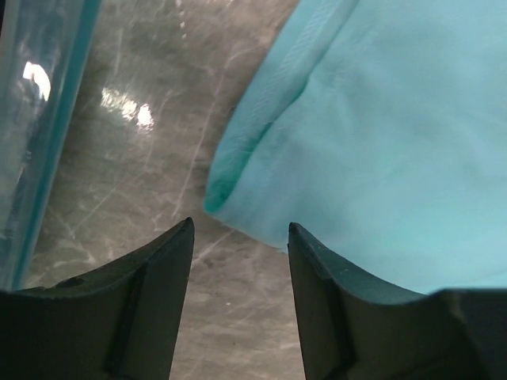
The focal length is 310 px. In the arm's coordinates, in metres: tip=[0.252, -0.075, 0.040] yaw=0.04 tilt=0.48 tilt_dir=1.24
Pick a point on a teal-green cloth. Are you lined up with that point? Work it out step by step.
Teal-green cloth: pixel (365, 136)
Spot straight below the gripper: (232, 200)
Error right in the image ≈ 0.075 m
Error up in the image ≈ 0.035 m
Image right, in the arm's axes = (cos(yaw), sin(yaw)) = (cos(0.04), sin(0.04)) = (0.999, 0.040)
Image up, in the arm's axes = (-sin(yaw), cos(yaw)) = (-0.040, 0.999)
Move = error right × image right + error up × image up = 0.075 × (0.999, 0.040) + 0.035 × (-0.040, 0.999) = (0.074, 0.038) m
New position = tip + move = (0.252, -0.075) + (0.074, 0.038) = (0.326, -0.037) m
Distance to move = √(0.074² + 0.038²) = 0.083 m
Lined up (within 0.02 m)? 0.083 ≥ 0.02, so no
